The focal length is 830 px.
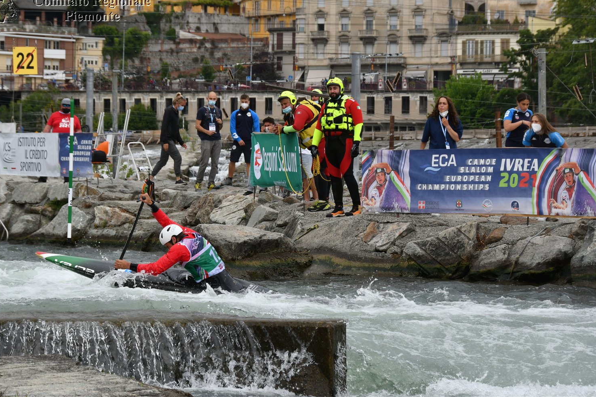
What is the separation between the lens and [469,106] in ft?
248

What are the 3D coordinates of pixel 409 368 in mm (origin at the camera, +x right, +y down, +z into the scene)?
(1115, 1707, 8355)

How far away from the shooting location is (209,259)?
10462 mm

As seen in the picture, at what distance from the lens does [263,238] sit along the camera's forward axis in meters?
13.4

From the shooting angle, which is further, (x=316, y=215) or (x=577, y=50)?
(x=577, y=50)

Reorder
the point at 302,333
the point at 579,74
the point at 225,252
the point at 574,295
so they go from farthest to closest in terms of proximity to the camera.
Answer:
the point at 579,74
the point at 225,252
the point at 574,295
the point at 302,333

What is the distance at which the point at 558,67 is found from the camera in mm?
67336

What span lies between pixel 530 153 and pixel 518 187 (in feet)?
1.83

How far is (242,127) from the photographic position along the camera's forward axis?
17756 millimetres

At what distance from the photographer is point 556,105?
68.7 metres

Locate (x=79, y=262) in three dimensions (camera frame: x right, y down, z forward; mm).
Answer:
(-3041, 901, 11633)

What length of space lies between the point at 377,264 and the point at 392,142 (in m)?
26.0

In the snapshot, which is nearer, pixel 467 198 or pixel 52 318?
pixel 52 318

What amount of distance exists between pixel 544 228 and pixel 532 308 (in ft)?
8.42

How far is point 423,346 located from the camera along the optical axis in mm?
8884

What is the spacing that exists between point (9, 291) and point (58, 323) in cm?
350

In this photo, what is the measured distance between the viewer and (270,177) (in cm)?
1614

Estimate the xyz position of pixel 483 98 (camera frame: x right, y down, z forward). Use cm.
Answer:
(1700, -918, 7599)

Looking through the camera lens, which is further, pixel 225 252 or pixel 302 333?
pixel 225 252

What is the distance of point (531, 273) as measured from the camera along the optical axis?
40.2 ft

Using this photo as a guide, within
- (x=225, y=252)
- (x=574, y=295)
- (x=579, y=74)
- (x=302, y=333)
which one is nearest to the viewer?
(x=302, y=333)

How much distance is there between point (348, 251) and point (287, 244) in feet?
3.29

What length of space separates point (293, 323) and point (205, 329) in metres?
0.85
